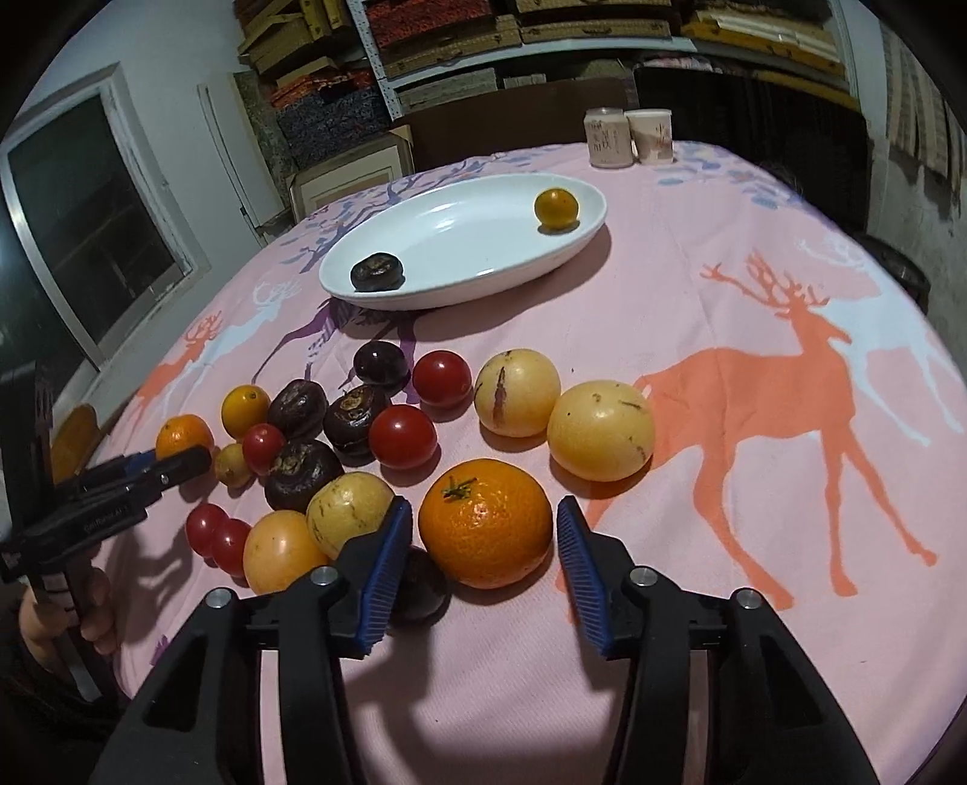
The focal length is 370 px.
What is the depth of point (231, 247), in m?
1.191
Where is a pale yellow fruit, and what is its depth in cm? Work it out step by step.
Position in the image: (602, 423)
Endpoints: (601, 380), (601, 481)
Size in the image = 481 - 380 = 101 px
Actual size: about 3.8 cm
Distance = focal length * actual size / size in the image = 370 * 3.8 / 101 = 13.9 cm
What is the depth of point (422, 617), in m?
0.123
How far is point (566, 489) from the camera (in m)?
0.146
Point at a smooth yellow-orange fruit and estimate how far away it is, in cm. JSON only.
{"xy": [485, 513], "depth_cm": 10.9}
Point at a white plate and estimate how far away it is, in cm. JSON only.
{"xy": [465, 241], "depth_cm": 32.0}
